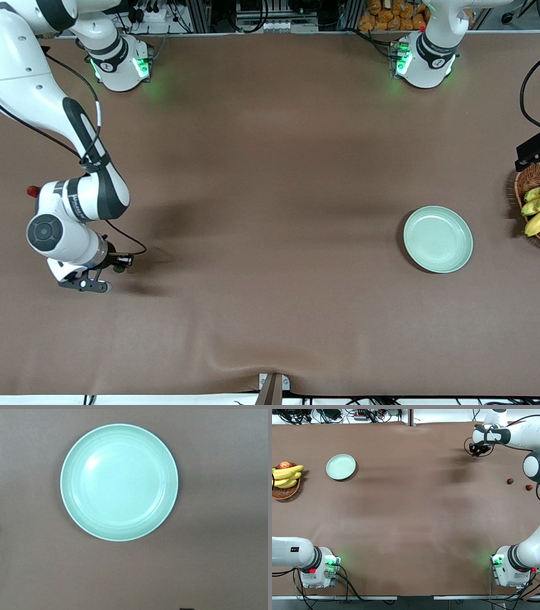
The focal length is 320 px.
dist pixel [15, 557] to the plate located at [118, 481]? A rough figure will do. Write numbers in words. nine inches
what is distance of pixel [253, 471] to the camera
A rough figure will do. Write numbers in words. twenty-three inches
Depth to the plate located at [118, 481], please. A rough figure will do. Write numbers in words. twenty-two inches
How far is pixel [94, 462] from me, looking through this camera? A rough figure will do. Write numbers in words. twenty-two inches
